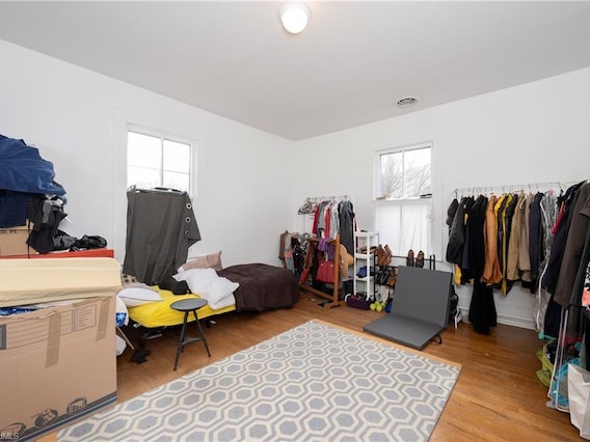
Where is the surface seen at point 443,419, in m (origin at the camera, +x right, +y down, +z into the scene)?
(0.91, 1.22, 1.63)

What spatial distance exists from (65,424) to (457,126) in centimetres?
448

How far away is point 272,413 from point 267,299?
1687mm

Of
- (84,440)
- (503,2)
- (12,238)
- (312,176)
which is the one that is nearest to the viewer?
(84,440)

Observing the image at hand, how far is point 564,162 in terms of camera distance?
8.78 feet

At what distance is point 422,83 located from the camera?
294cm

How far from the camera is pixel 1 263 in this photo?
1.63m

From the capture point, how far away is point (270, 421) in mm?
1643

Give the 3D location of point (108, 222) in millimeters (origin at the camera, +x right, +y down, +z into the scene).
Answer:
(-2006, 16, 3043)

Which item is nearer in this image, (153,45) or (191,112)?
(153,45)

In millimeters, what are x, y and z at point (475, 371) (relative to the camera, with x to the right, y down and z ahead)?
(1450, 1212, 2114)

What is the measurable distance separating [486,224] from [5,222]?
4.28 metres

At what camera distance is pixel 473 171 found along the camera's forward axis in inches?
127

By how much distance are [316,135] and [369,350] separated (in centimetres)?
361

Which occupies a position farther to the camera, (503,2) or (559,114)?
(559,114)

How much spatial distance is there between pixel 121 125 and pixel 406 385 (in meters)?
3.75

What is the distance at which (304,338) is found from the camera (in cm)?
273

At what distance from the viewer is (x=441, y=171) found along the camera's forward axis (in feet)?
11.3

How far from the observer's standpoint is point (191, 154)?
3.82 m

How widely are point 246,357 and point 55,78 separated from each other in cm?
318

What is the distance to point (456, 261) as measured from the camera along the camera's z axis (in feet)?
9.84

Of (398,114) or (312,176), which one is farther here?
(312,176)

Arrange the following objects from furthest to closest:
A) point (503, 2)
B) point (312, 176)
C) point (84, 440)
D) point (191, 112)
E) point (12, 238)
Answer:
point (312, 176) → point (191, 112) → point (12, 238) → point (503, 2) → point (84, 440)
